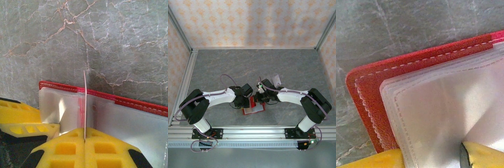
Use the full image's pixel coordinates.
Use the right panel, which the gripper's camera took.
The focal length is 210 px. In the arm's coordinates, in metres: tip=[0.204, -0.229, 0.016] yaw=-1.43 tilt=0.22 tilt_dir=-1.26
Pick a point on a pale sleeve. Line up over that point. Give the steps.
Pale sleeve: at (463, 107)
Going straight down, the gripper lands at: (432, 152)
Offset right in the image: about 0.013 m
Offset up in the image: about 0.025 m
Image right, in the arm's axes = (cos(yaw), sin(yaw)) = (cos(-1.43), sin(-1.43)) = (0.140, -0.990)
Image up, in the arm's axes = (-sin(yaw), cos(yaw)) = (0.990, 0.140)
Move = offset right * image right + offset up * image up = 0.013 * (0.140, -0.990) + 0.025 * (0.990, 0.140) = (0.027, -0.009) m
Target = tip + move = (0.204, -0.229) + (0.027, -0.009) = (0.231, -0.238) m
Distance to move = sqrt(0.027^2 + (-0.009)^2) = 0.028 m
Already lined up (within 0.02 m)? 0.028 >= 0.02, so no
